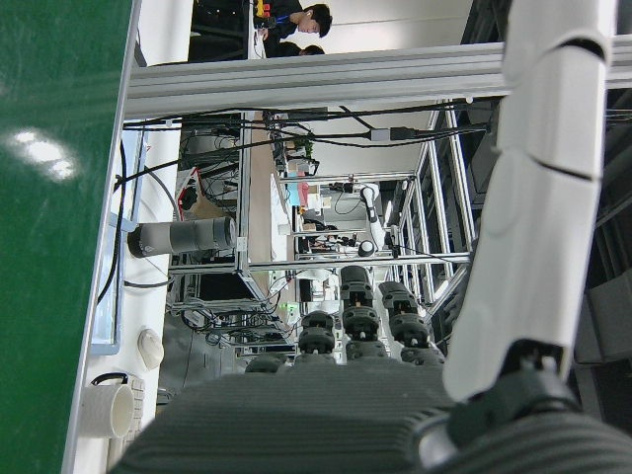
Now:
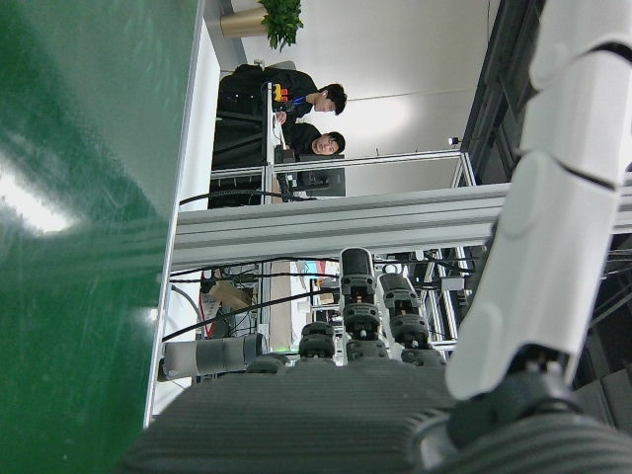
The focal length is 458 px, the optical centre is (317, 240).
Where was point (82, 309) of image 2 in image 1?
[52, 59]
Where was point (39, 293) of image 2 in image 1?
[20, 26]
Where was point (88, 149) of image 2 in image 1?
out of view
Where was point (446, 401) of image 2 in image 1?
on the gripper
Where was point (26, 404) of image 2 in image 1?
[13, 96]
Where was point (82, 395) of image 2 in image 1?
[54, 121]
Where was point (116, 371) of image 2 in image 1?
[81, 125]
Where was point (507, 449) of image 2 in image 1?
on the gripper
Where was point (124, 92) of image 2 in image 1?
out of view
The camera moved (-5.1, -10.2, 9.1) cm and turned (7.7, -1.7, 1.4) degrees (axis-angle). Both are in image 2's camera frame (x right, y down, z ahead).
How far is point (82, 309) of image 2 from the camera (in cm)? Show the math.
Match in image 1: (52, 59)
Lens distortion: small
Corrected for the turn = (52, 59) rotated by (-7.7, 1.7, -1.4) degrees = (77, 135)
Shift in y = 135 - 309 = -174 px
Pixels from centre = 135 - 240 = -105 px
Depth = (focal length × move down - pixels from centre × move ahead) / shift = (458 × (-10.2) - (-105) × 9.1) / (-174) = (-4671.6 - (-955.5)) / (-174) = -3716.1 / (-174) = 21.4 cm
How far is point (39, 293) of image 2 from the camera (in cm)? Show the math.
Match in image 1: (20, 26)
Lens distortion: small
Corrected for the turn = (20, 26) rotated by (-7.7, 1.7, -1.4) degrees = (49, 107)
Shift in y = 107 - 293 = -186 px
Pixels from centre = 107 - 240 = -133 px
Depth = (focal length × move down - pixels from centre × move ahead) / shift = (458 × (-10.2) - (-133) × 9.1) / (-186) = (-4671.6 - (-1210.3)) / (-186) = -3461.3 / (-186) = 18.6 cm
